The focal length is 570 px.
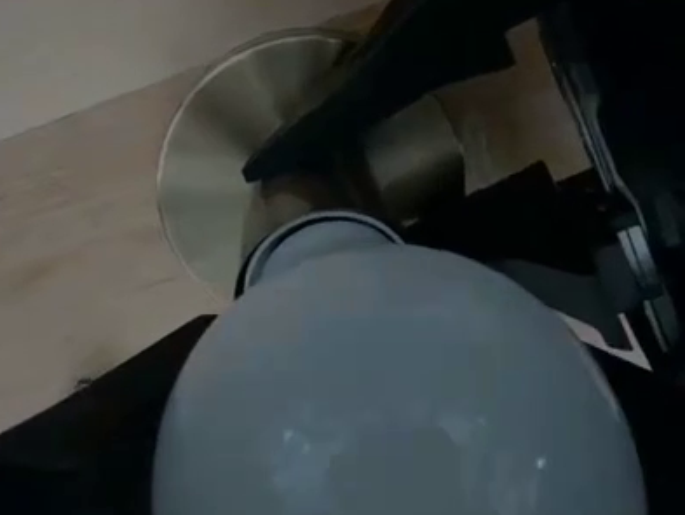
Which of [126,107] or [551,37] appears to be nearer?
[551,37]

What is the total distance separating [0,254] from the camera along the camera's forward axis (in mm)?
192

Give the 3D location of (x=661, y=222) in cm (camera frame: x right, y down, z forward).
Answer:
(7.4, -0.8, 13.7)

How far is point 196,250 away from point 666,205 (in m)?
0.136

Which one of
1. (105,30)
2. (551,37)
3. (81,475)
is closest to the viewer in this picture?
(81,475)

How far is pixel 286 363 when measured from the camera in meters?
0.065

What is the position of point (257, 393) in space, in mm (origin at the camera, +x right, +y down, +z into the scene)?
(-10, 15, 64)

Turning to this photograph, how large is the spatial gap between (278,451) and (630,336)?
4.71 inches

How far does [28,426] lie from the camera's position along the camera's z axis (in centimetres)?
6.4

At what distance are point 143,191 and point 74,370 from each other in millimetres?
81

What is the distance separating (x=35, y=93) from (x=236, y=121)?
0.064m

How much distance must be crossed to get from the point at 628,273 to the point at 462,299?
8.9cm

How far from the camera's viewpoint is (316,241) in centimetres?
12.2

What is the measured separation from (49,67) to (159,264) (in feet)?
0.242

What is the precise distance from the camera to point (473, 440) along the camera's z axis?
61mm

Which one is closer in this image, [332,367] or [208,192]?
[332,367]

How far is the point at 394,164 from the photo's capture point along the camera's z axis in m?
0.174

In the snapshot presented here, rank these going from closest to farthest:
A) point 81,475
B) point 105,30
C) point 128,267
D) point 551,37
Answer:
point 81,475, point 551,37, point 105,30, point 128,267

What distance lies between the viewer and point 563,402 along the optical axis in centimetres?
6.5

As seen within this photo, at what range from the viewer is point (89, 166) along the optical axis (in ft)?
0.598

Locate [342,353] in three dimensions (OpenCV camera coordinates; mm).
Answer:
(0, 11, 64)

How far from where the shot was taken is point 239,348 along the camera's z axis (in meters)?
0.068

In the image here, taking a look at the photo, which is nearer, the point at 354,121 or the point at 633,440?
the point at 633,440
